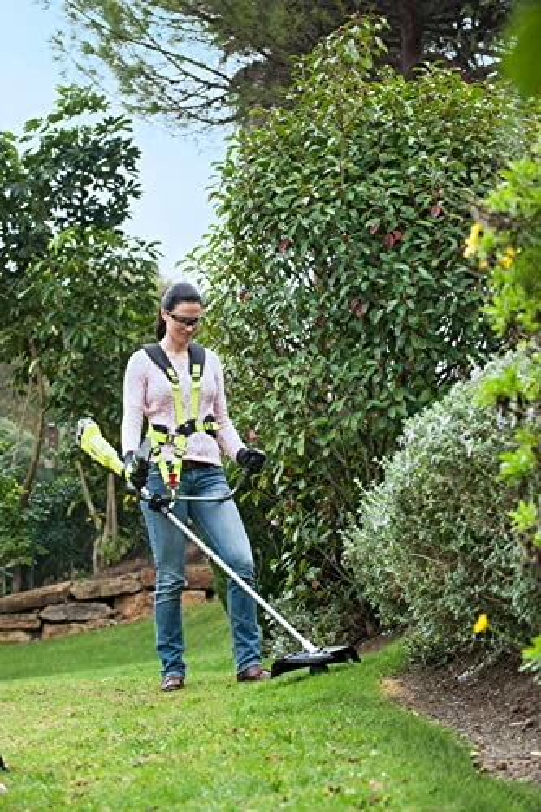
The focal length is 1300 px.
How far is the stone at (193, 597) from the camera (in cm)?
1319.5
